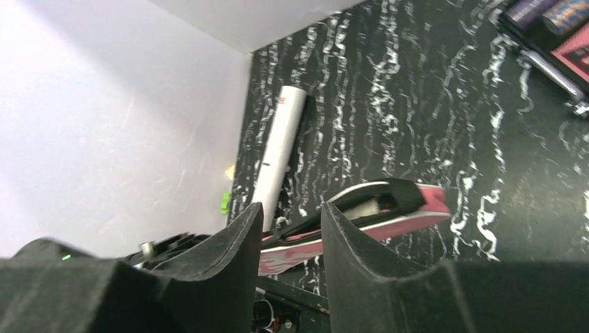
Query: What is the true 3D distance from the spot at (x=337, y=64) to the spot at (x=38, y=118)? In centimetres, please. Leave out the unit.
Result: 69.9
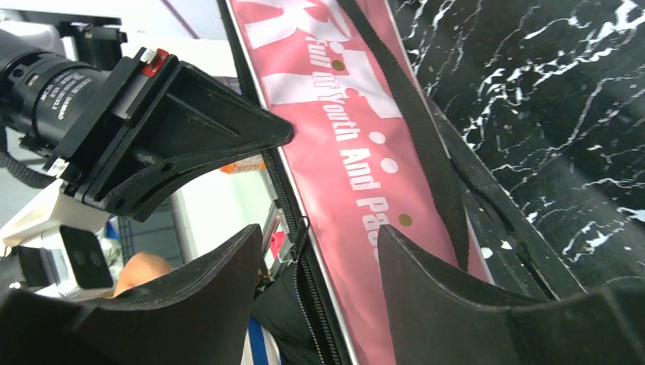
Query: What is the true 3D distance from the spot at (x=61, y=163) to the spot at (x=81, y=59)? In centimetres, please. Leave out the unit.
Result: 35.0
